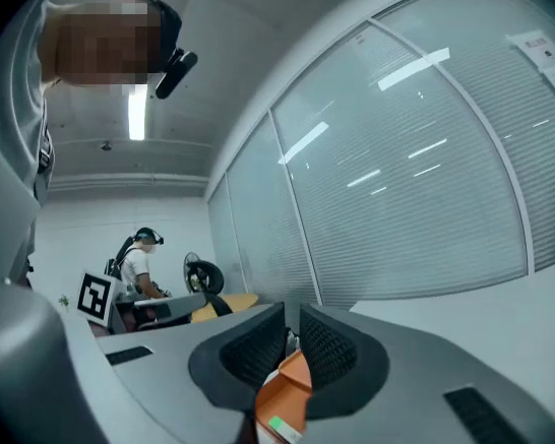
Guess how far the surface at (164,235) is from the lens. (in centimeters)
Approx. 269 centimetres
How far away does the surface at (365,251) sit from the point where this was shot? (in centimeters)
Approx. 74 centimetres
Please tell me the depth of the surface at (256,90) as seen from the camera. (in centimeters)
Approx. 156 centimetres
What's the z-distance of the surface at (415,179) from the camera? (in centimeters)
Approx. 53 centimetres
Pick the farther one: the surface at (423,259) or the surface at (206,200).
The surface at (206,200)
What's the camera depth reading for the surface at (273,148)? (in centimeters)
Approx. 132 centimetres
